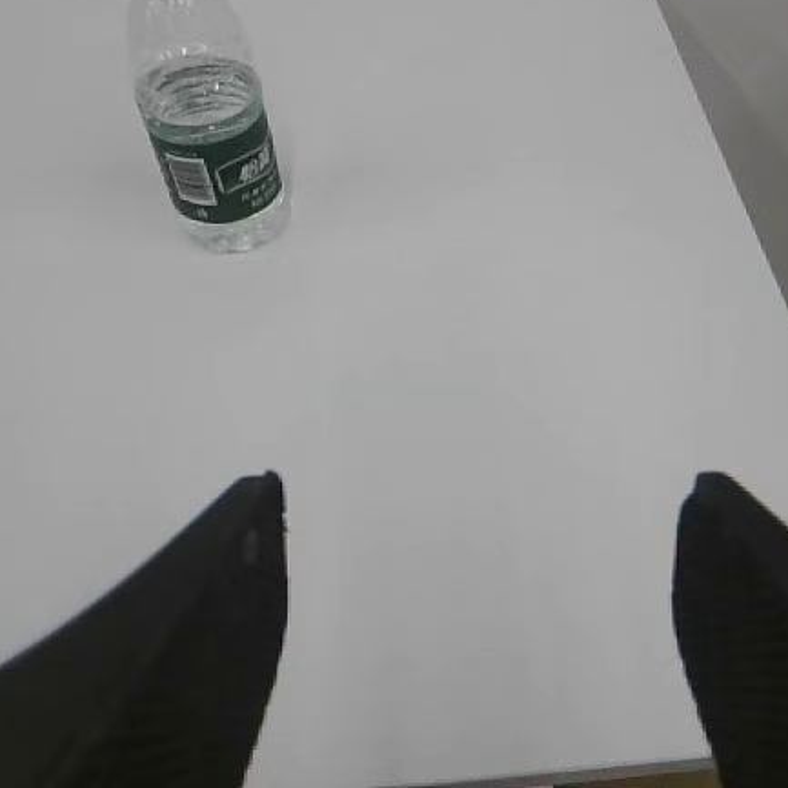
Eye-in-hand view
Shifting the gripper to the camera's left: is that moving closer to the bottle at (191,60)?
yes
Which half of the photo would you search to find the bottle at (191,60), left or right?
left
